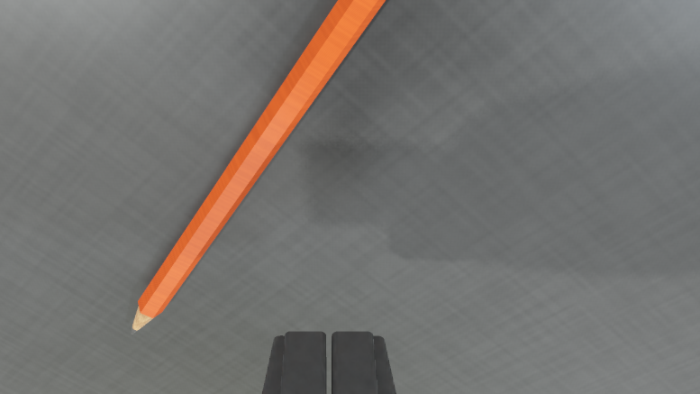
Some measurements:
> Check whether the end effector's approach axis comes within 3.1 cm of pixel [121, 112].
no
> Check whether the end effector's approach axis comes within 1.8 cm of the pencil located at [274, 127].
no
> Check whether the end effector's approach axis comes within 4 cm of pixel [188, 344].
no
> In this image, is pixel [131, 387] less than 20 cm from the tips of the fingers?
yes
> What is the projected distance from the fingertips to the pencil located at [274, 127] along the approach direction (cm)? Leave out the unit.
3.1
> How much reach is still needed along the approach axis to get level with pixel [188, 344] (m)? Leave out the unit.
0.050
